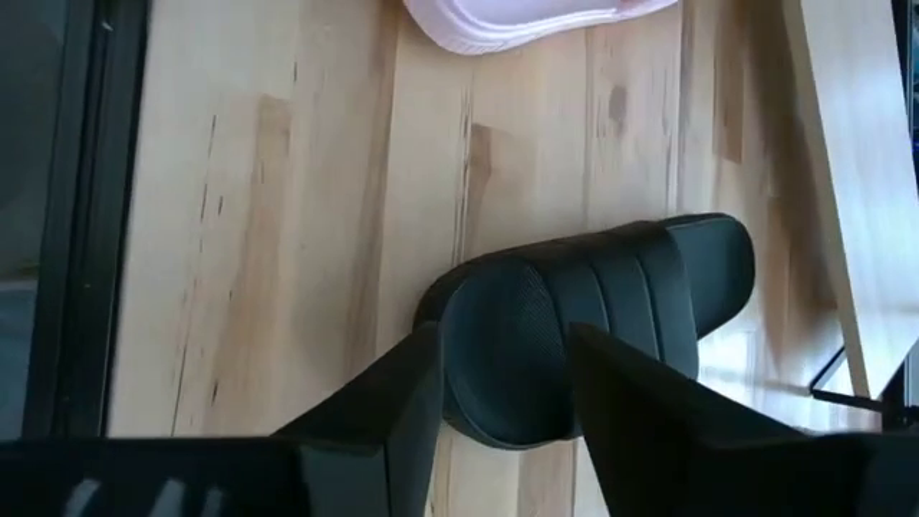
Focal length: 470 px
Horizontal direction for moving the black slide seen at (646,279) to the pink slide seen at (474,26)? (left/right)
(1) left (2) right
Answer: 1
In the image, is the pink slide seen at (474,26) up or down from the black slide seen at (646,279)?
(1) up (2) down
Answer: 1
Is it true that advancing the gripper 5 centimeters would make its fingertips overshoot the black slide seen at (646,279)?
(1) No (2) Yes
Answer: 1
